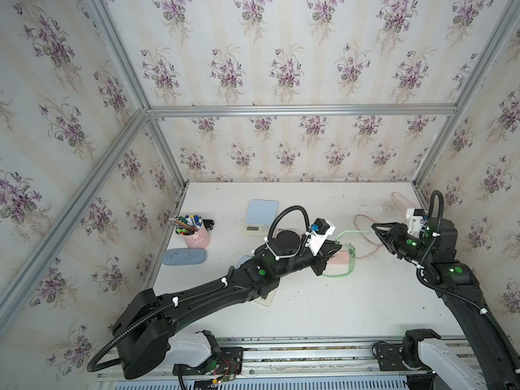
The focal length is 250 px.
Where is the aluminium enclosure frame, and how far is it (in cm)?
(454, 111), 96.0 cm
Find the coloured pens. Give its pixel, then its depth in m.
(187, 224), 0.940 m
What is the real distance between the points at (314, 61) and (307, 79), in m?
0.06
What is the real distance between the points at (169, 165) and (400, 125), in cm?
102.6
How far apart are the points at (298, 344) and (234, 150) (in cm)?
81.9
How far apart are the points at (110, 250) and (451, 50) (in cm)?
129.6
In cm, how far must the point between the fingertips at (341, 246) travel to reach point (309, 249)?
11.2
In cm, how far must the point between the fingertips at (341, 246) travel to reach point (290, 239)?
20.0
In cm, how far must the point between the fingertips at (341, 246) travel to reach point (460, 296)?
29.1
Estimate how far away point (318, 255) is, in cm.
61.7
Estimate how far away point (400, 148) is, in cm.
113.8
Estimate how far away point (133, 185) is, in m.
0.90
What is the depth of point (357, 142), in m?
1.11
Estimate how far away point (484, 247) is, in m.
0.88
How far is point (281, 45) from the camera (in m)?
0.83
